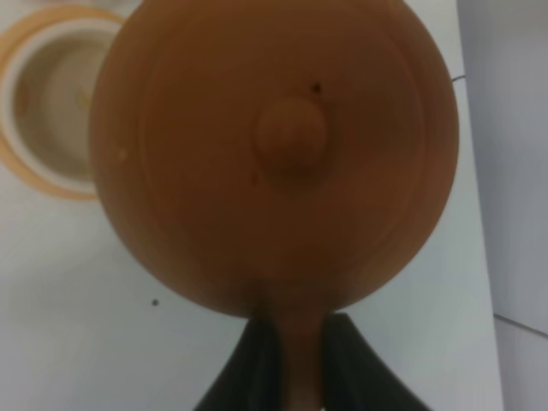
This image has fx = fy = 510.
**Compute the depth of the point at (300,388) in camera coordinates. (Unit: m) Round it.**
Around 0.10 metres.

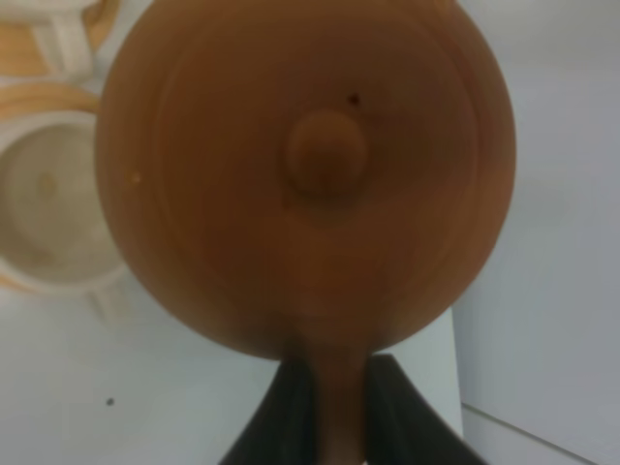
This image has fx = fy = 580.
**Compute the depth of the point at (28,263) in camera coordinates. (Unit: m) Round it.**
Around 0.18 metres.

